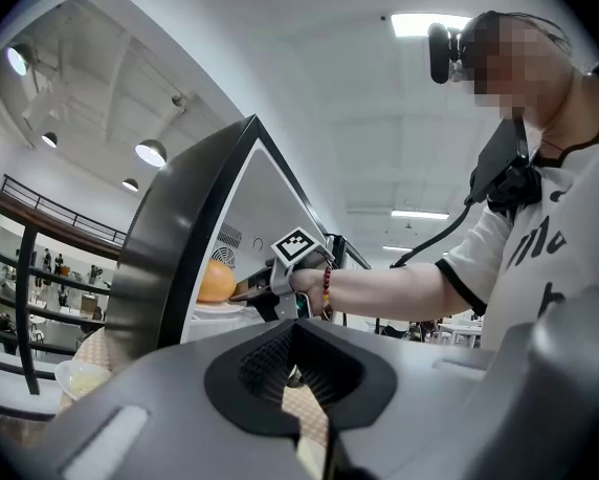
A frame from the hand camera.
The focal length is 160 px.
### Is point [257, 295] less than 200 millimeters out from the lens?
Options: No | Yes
No

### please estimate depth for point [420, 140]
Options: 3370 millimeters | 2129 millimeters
2129 millimeters

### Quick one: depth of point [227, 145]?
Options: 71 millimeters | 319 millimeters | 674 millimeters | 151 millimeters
151 millimeters

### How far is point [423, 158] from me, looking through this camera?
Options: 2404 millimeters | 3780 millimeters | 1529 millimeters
2404 millimeters

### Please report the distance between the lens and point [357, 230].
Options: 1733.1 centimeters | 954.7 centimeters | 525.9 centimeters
525.9 centimeters

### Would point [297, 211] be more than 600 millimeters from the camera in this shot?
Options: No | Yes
No

